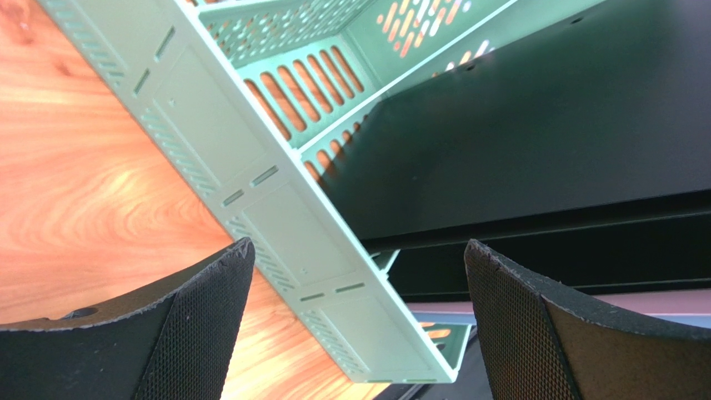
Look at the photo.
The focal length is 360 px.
1. I need the actual distance from the point at <669, 65> to the point at <543, 311>, not the on-screen one. Use centimetres. Digits only.
18.3
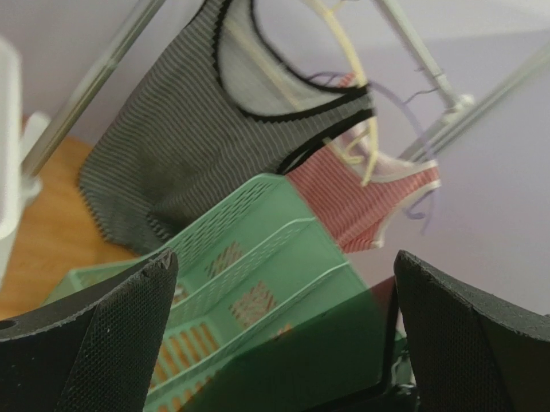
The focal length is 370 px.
2. I need the actual distance from the point at <437, 337> to the point at <20, 26>, not the on-screen one. Use centimetres. Digits only.
73.6
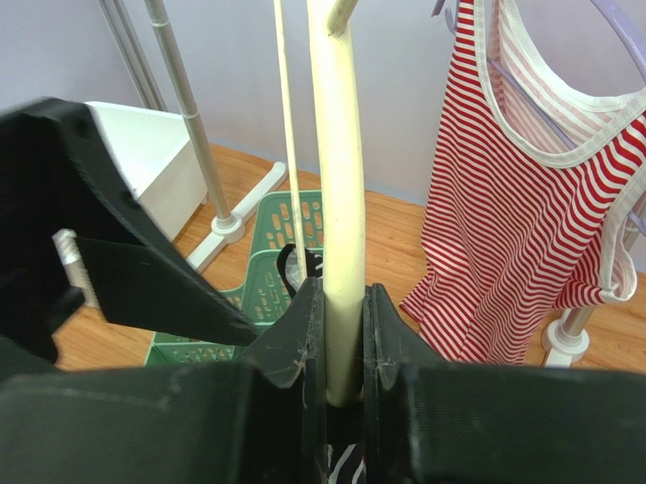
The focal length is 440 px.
3. I need the actual distance from the point at <396, 162> to the point at <575, 226>, not the on-screen one. Use centimetres. Digits only.
48.8
